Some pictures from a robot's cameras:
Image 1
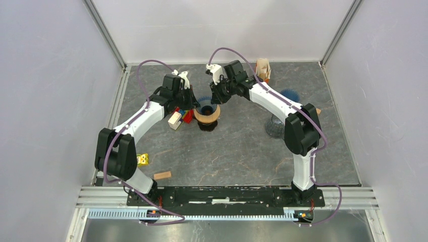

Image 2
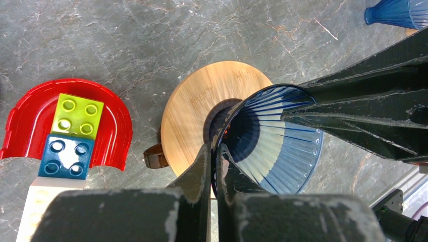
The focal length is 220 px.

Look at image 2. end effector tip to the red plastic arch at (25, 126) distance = 0.162m
